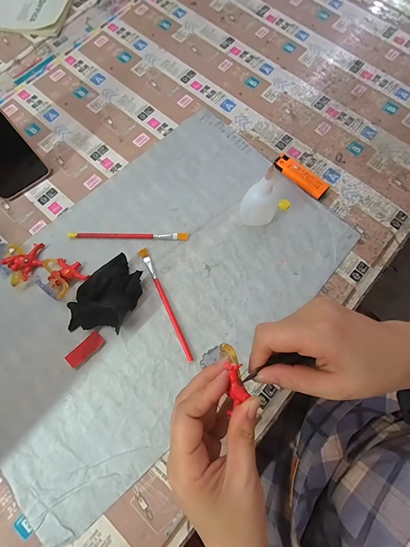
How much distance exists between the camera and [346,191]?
377 mm

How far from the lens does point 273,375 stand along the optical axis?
192 mm

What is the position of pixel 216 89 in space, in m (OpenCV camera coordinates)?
(0.018, -0.288, 0.427)

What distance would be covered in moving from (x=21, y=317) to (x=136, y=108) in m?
0.339

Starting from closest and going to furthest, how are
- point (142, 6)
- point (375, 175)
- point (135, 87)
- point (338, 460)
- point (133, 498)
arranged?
point (133, 498)
point (338, 460)
point (375, 175)
point (135, 87)
point (142, 6)

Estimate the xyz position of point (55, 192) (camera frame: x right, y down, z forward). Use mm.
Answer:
(-209, -113, 381)

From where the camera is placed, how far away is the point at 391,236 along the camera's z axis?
1.176 feet

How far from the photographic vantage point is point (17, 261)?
335 millimetres

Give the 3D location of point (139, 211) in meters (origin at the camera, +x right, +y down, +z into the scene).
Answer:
(-0.089, -0.084, 0.369)

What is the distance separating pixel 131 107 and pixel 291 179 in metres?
0.268

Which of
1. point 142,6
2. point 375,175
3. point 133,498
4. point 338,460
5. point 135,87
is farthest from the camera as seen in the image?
point 142,6

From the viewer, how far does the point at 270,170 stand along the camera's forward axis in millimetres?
275

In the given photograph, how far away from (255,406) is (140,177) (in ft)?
1.068

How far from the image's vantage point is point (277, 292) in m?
0.337

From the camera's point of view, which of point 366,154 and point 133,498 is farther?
point 366,154

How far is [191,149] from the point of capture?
397 mm

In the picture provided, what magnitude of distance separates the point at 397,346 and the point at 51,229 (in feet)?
1.291

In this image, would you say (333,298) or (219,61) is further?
(219,61)

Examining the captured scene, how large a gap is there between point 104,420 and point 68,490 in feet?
0.232

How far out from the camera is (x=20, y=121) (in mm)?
413

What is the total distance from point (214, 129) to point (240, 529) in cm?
44.3

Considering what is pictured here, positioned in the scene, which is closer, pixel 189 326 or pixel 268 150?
pixel 189 326

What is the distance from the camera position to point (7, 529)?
0.268 metres
